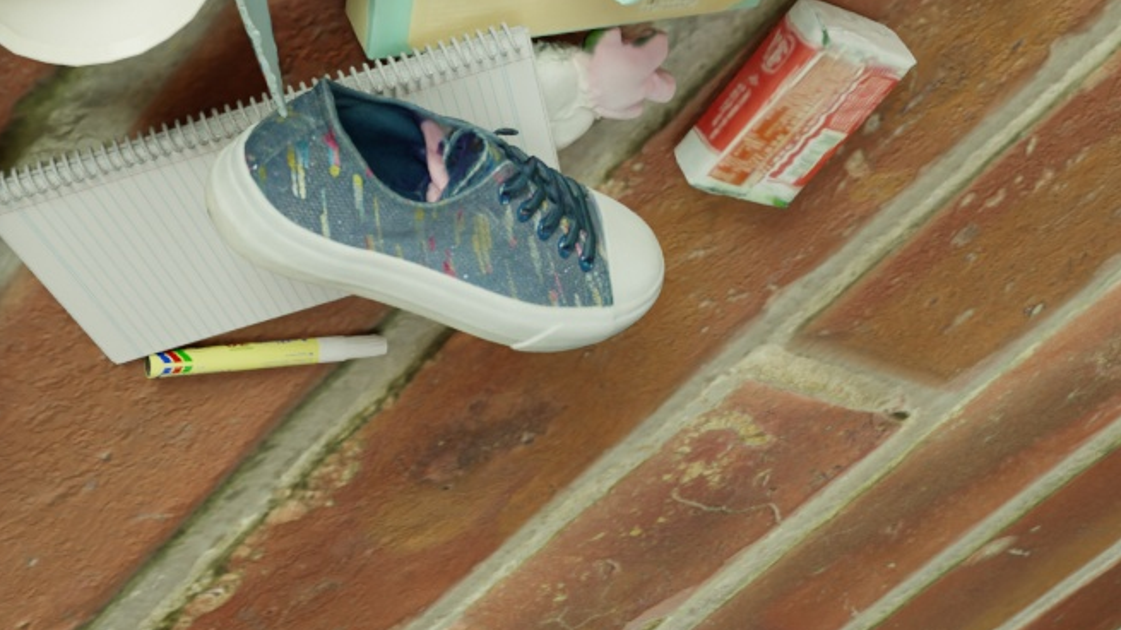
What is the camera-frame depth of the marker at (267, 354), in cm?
84.1
